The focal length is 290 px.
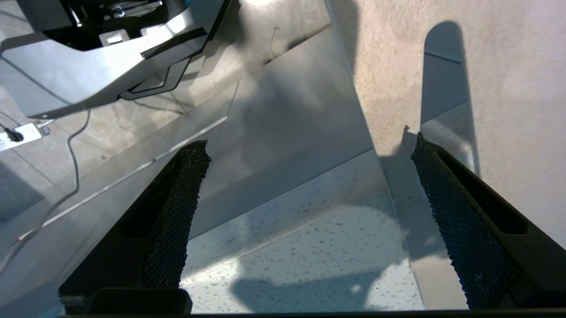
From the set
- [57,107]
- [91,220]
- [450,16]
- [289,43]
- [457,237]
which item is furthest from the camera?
[289,43]

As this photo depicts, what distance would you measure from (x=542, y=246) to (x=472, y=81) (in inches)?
3.35

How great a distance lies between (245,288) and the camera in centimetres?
18.7

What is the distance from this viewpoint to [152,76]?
28.00 inches

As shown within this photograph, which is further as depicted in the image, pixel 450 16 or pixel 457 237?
pixel 450 16

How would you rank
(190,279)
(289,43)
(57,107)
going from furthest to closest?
1. (289,43)
2. (57,107)
3. (190,279)

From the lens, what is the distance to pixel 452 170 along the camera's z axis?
9.7 cm

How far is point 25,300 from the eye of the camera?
337 millimetres

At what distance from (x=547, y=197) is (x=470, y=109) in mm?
82

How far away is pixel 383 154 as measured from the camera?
0.142m

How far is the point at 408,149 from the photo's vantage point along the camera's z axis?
0.464 feet

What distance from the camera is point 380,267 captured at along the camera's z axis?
0.614 feet

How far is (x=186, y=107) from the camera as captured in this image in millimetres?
972

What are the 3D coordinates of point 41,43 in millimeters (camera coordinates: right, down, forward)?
(-547, -262, 635)

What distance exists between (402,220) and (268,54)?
0.847 m

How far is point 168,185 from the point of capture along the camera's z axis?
0.312ft

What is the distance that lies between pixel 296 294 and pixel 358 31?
0.166 m

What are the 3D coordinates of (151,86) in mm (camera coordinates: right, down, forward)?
(-341, -188, 728)

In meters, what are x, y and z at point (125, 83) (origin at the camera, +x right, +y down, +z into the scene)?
(-0.395, -0.189, 0.704)

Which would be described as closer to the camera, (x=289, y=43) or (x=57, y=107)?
(x=57, y=107)

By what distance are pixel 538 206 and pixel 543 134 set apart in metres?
0.050

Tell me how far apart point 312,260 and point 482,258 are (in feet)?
0.386

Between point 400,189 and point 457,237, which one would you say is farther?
point 400,189
